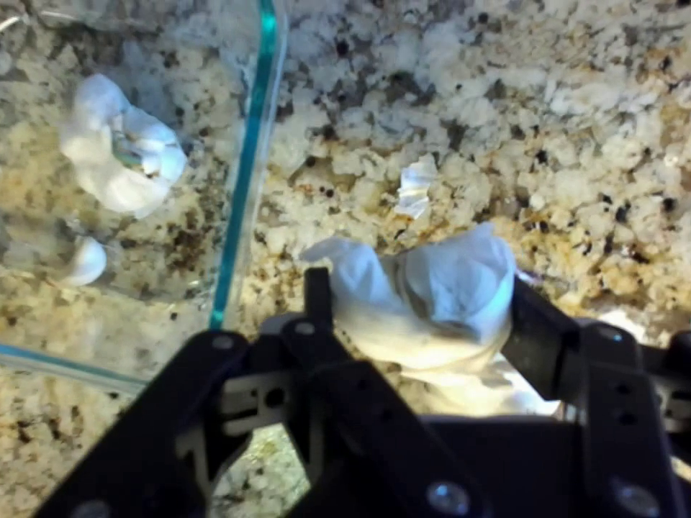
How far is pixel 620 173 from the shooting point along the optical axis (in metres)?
0.24

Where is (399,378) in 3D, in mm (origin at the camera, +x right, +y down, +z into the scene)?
(25, 57, 251)

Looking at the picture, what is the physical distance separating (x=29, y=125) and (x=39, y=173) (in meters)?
0.02

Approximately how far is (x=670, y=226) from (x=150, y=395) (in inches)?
9.20

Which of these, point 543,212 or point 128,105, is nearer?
point 128,105

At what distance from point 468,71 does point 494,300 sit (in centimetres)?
13.3

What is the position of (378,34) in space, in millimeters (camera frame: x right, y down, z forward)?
(14, -100, 236)

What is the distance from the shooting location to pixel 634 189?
240 millimetres

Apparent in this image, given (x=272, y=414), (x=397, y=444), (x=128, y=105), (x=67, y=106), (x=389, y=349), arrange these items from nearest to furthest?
1. (x=397, y=444)
2. (x=272, y=414)
3. (x=389, y=349)
4. (x=128, y=105)
5. (x=67, y=106)

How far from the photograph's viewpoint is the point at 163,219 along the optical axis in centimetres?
24.7

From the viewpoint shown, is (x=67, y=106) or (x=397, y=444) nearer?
(x=397, y=444)

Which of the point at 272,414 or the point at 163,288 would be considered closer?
the point at 272,414

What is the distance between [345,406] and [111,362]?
20.4 cm

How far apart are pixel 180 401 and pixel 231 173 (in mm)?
164

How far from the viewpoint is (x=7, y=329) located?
256mm

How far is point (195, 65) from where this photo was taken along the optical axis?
0.24 m

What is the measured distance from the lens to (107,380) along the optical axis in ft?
0.64

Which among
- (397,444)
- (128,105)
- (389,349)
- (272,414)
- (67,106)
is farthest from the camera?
(67,106)

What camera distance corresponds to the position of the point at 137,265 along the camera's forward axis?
249 millimetres

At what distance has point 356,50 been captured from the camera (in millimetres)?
237

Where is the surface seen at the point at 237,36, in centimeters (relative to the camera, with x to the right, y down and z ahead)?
(-4.9, -10.1, 23.6)

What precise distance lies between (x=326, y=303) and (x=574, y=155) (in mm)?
156

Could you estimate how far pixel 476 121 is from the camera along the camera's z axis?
0.24m
